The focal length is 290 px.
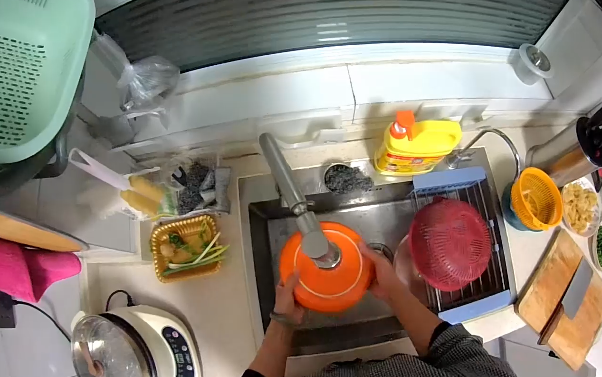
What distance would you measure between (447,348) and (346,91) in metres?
0.545

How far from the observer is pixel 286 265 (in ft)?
1.896

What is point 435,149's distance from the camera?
1.694ft

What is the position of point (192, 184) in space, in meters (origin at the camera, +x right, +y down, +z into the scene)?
(-0.248, -0.009, 0.637)

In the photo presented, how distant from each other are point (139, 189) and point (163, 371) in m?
0.447

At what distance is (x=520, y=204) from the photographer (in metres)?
0.545

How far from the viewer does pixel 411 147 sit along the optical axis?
522 mm

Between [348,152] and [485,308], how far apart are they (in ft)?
1.749

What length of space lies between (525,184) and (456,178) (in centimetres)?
19.9

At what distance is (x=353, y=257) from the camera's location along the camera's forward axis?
1.896 feet

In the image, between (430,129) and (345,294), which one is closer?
(430,129)

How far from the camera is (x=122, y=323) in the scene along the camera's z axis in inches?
24.29

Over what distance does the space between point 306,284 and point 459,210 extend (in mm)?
415

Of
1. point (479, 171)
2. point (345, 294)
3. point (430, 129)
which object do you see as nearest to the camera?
point (430, 129)

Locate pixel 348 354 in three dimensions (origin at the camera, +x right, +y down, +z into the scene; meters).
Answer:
(0.091, 0.355, 0.547)

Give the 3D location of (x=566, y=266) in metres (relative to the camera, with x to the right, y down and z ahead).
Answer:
(0.723, 0.221, 0.538)

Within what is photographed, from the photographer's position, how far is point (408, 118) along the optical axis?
1.519 feet

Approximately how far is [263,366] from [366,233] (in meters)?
0.508

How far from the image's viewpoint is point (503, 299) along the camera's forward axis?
58.0 centimetres

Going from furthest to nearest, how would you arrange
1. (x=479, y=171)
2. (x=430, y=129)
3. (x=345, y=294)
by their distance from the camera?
(x=479, y=171) > (x=345, y=294) > (x=430, y=129)

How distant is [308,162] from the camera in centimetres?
69.7

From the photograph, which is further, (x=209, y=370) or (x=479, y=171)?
(x=479, y=171)
